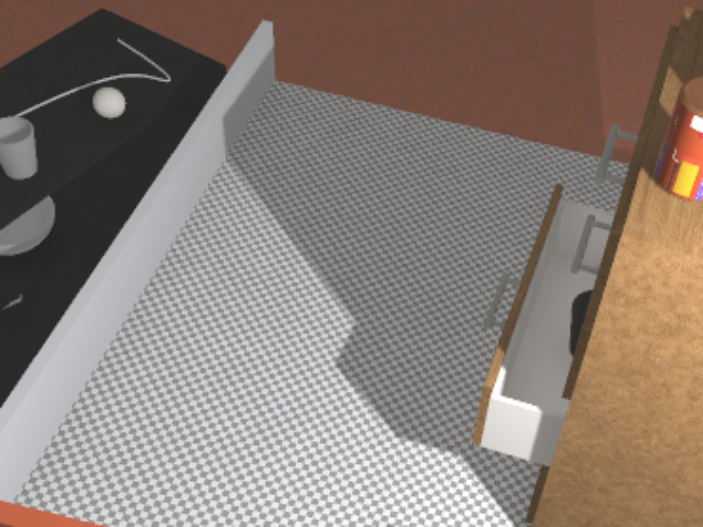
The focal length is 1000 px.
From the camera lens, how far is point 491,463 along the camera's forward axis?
1.54 metres

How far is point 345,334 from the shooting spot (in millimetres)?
1716

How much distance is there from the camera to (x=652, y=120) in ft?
3.76

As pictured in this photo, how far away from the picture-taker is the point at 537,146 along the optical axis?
2.08 m

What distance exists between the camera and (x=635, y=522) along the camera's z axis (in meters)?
1.31

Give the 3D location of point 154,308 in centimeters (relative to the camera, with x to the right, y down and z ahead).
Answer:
(-32.3, 7.7, 174.9)

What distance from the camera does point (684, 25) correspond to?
49.49 inches

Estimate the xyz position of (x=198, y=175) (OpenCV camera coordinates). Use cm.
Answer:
(-27.2, -15.7, 190.3)

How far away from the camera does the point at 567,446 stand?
1.25 m

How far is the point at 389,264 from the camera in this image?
1833 mm

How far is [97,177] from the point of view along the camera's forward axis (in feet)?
7.01

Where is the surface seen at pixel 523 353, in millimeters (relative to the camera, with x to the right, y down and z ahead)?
(255, 133, 1471)
